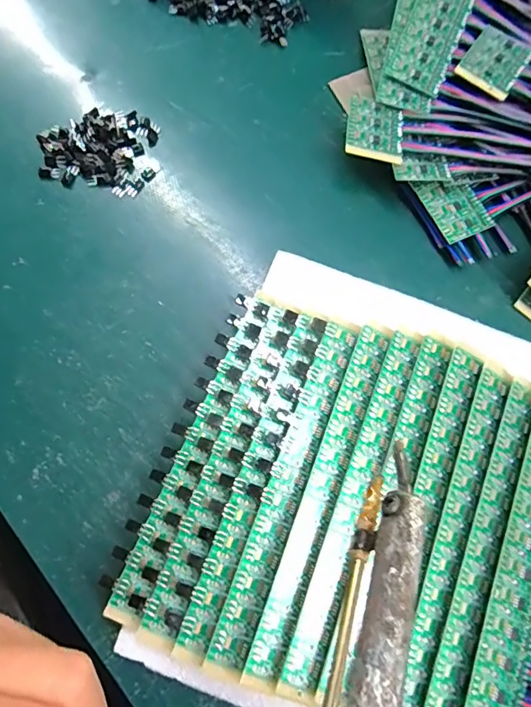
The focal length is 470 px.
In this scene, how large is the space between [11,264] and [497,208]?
11.01 inches

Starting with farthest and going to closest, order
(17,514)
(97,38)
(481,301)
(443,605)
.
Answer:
(97,38) > (481,301) > (17,514) > (443,605)

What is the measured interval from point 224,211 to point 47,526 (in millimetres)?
195

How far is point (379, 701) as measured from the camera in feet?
0.383

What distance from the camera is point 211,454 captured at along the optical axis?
0.217 m

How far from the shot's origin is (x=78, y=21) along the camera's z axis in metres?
0.307

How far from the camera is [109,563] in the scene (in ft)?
0.707

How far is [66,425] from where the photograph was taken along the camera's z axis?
23.4cm

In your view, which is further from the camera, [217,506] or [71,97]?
[71,97]

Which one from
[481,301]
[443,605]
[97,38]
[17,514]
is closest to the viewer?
[443,605]

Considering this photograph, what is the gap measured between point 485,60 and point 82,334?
0.279 m

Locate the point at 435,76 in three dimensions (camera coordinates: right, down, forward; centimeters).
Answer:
(9.8, -16.1, 28.9)

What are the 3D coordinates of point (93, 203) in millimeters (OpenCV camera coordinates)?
(-101, -87, 275)

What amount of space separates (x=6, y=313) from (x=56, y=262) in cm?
3.9

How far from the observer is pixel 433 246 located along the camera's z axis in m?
0.286

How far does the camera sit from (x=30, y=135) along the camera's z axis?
28.2cm

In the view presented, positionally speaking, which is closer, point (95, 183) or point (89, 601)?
point (89, 601)

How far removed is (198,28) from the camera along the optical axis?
32.1 cm

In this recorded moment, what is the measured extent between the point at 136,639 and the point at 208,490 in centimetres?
6.8

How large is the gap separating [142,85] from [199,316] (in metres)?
0.157

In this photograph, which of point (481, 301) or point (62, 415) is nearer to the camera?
point (62, 415)

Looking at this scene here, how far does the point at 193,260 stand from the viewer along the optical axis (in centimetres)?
27.0

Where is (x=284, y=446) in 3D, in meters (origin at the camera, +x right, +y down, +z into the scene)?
(0.008, 0.042, 0.215)
